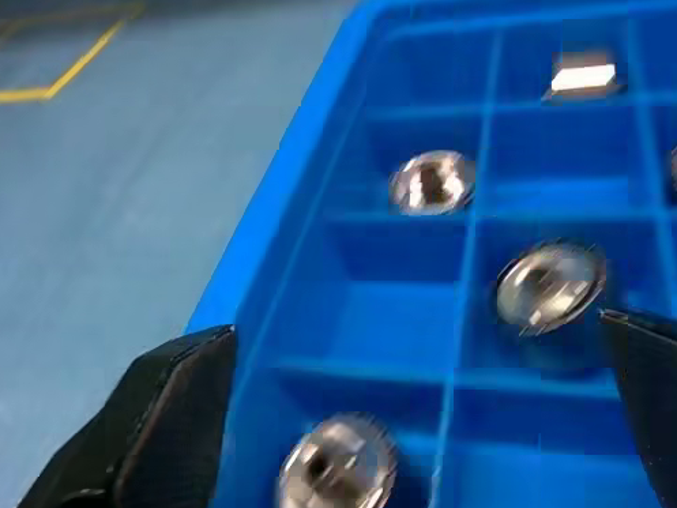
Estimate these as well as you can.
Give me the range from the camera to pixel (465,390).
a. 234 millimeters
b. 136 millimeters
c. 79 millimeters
b.

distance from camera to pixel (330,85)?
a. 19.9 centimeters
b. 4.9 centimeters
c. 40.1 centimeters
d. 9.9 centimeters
a.

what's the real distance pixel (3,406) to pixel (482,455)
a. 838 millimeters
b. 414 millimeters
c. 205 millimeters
c.

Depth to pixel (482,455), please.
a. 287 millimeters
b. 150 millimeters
b.

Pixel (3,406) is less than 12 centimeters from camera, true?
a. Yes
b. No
b.

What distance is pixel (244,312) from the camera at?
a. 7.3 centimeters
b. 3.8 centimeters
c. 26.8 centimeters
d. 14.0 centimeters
d.

